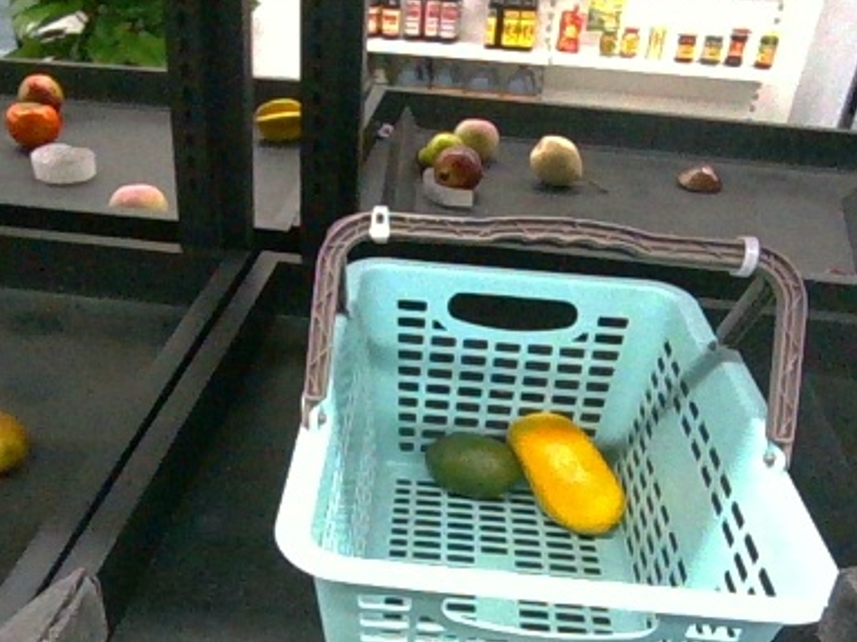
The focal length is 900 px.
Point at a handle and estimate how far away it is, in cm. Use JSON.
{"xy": [741, 258], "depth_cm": 50.8}
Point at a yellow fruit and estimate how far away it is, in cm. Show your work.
Position in the image: (573, 482)
Edges: (531, 414), (603, 533)
Span in the image = sqrt((603 - 531)^2 + (533 - 414)^2) = 139 px
Physical span: about 11.9 cm
Distance from the camera = focal length * physical span / span in the image = 900 * 11.9 / 139 = 77.1 cm
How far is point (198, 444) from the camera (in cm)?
80.7
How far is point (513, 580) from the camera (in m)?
0.429
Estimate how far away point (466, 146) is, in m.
1.541
